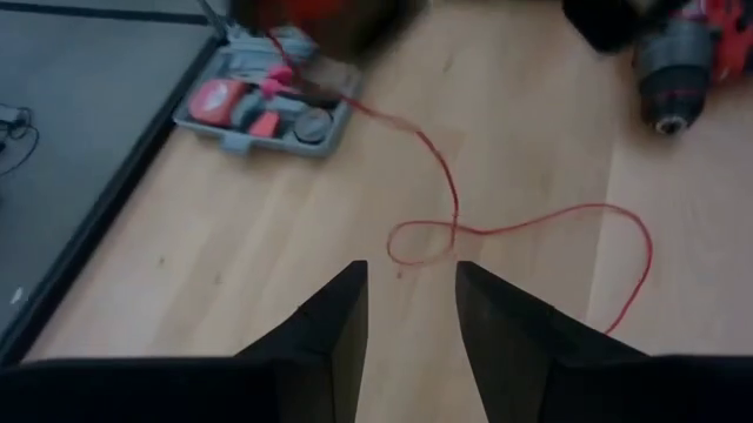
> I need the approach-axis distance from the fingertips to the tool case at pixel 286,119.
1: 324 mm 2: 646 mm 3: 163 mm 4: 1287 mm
1
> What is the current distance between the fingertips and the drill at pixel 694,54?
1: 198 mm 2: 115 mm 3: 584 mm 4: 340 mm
4
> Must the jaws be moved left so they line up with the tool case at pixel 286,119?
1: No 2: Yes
2
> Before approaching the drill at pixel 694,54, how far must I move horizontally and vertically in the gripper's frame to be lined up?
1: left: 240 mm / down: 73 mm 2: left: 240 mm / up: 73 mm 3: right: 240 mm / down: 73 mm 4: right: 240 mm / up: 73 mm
4
